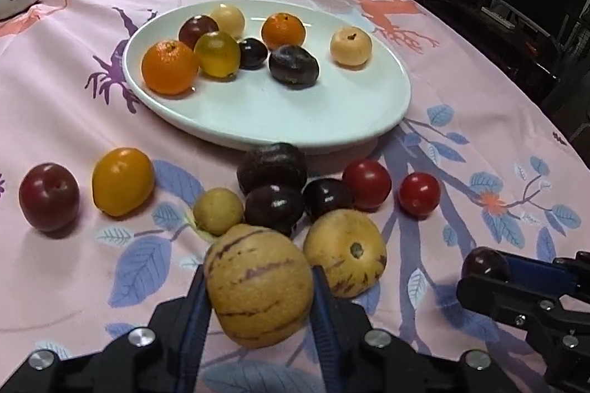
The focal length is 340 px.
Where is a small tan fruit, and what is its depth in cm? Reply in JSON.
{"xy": [219, 212], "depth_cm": 18.4}
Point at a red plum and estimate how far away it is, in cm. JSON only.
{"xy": [49, 195], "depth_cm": 16.8}
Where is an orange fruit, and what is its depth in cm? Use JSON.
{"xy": [123, 180], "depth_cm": 18.4}
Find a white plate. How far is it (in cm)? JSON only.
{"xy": [286, 111], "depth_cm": 27.0}
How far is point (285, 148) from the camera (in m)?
0.19
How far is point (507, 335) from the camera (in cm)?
16.1
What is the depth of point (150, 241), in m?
0.19
